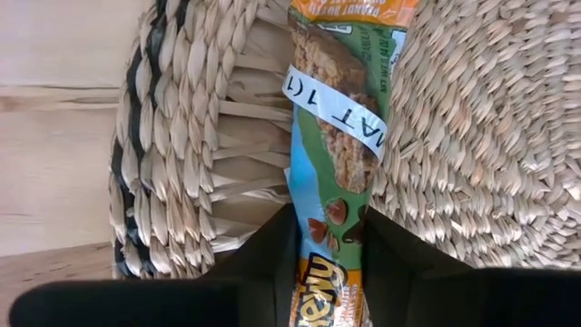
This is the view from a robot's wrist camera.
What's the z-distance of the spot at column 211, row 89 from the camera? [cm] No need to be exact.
10 centimeters
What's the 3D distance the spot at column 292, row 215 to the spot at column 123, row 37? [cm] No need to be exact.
8 centimeters
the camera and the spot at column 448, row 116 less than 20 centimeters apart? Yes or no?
yes
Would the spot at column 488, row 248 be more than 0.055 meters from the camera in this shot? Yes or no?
yes
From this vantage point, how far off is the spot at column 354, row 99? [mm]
78 millimeters
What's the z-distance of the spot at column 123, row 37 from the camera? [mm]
92 millimeters
